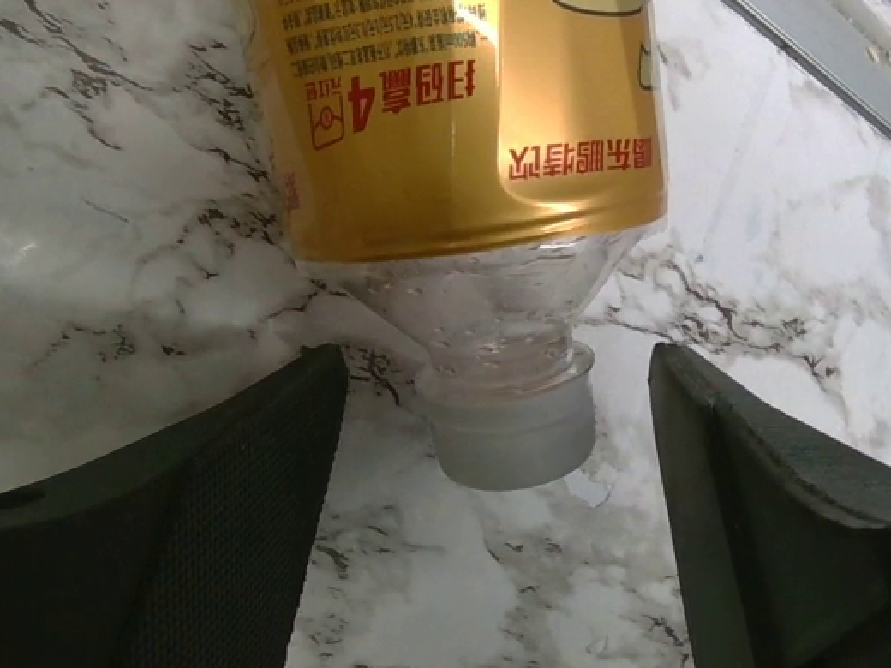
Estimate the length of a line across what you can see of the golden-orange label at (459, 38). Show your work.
Physical size ≈ 5.7 cm
Edge pixels: (250, 57), (646, 22)
Apparent size = sqrt((646 - 250)^2 + (57 - 22)^2) = 398 px
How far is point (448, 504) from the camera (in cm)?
16.8
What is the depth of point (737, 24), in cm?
19.9
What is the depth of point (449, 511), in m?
0.169
